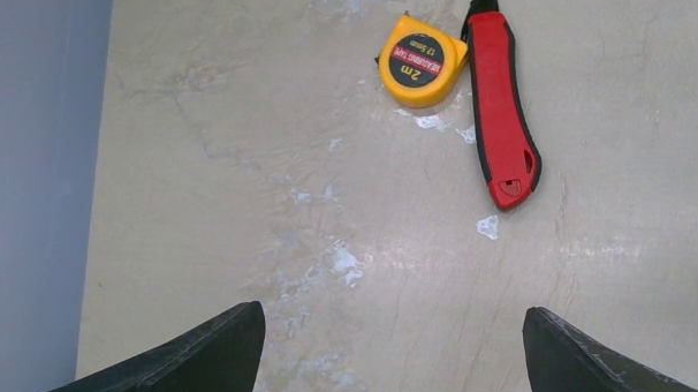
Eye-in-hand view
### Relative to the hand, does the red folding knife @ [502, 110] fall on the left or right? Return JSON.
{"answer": "right"}

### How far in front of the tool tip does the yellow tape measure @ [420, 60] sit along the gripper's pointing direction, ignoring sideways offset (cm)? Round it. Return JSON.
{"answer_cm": 25}

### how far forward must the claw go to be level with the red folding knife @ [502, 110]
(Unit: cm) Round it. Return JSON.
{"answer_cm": 21}

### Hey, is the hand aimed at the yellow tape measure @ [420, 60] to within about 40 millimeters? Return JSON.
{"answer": false}

